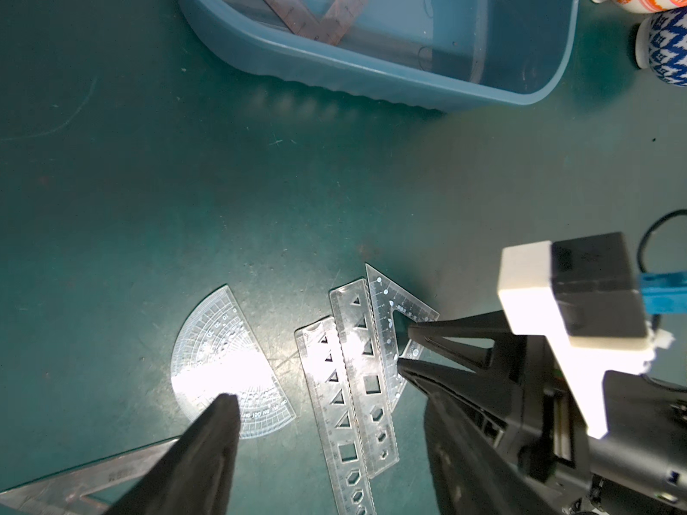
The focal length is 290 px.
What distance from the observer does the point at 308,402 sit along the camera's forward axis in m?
0.21

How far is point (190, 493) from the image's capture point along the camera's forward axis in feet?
0.22

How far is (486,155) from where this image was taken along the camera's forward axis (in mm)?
258

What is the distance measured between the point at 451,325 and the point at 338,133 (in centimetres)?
15.3

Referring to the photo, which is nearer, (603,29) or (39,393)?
(39,393)

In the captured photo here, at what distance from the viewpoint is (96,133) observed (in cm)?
14.1

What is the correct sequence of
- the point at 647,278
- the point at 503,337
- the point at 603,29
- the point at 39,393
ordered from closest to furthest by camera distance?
the point at 647,278 → the point at 39,393 → the point at 503,337 → the point at 603,29

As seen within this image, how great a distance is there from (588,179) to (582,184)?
12 mm

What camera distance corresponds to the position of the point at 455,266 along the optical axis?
25.9cm

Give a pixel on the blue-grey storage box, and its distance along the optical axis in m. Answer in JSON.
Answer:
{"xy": [370, 67], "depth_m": 0.130}

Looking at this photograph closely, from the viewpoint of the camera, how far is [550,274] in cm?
12.4

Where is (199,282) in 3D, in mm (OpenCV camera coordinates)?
(-87, 14, 171)

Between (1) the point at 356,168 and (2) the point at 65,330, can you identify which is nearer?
(2) the point at 65,330

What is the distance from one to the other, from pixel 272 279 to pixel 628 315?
0.17 metres

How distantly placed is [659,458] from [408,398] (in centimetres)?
14.6

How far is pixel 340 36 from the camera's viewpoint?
0.19 metres

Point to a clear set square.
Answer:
[394,307]

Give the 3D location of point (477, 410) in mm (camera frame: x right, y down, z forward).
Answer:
(80, 86, 179)

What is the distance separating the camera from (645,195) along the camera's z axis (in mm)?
385
